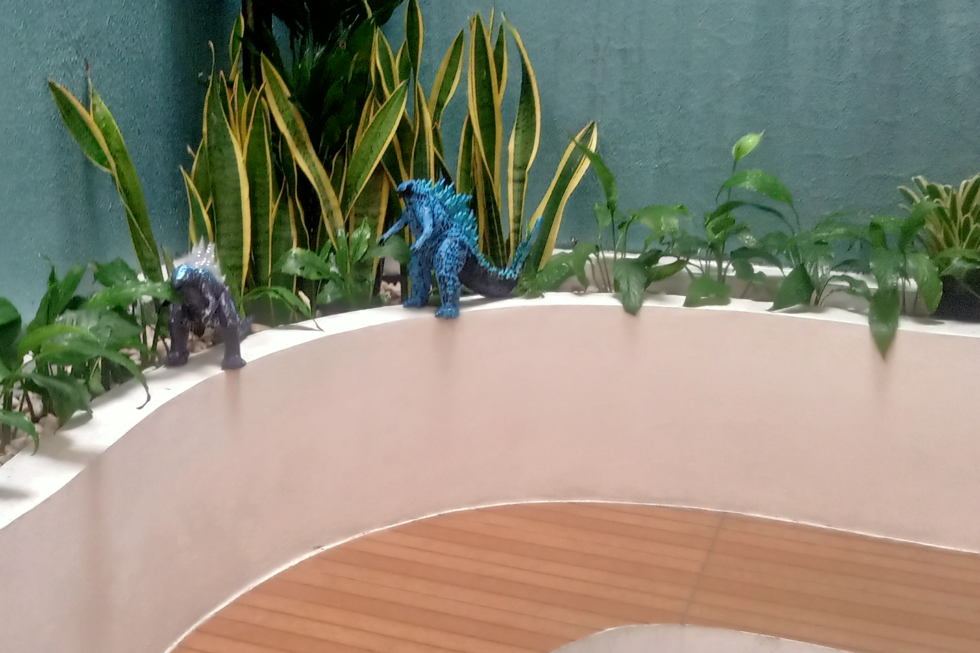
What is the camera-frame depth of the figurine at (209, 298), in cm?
233.0
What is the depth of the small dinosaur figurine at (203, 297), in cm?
233.0
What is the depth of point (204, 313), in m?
2.27
